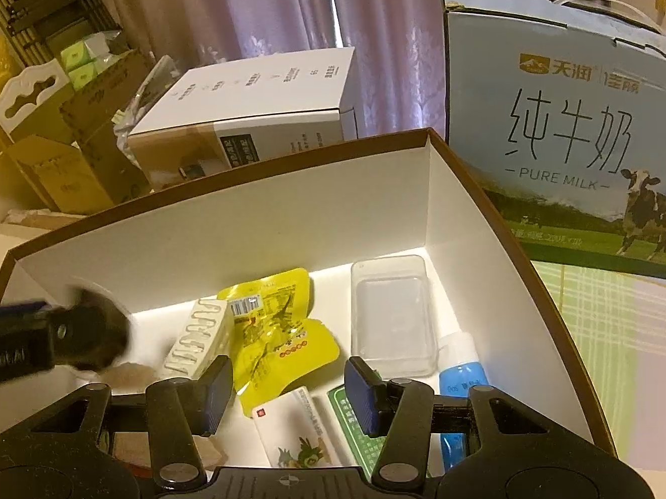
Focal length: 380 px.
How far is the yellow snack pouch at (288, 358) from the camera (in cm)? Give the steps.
Real span: about 6.9 cm
Endpoints: (247, 385), (329, 332)
Apparent span = sqrt((329 - 247)^2 + (385 - 332)^2) = 98 px
Distance = focal length * real span / apparent span = 380 * 6.9 / 98 = 26.8 cm
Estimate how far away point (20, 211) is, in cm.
116.1
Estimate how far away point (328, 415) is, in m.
0.234
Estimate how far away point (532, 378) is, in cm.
15.0
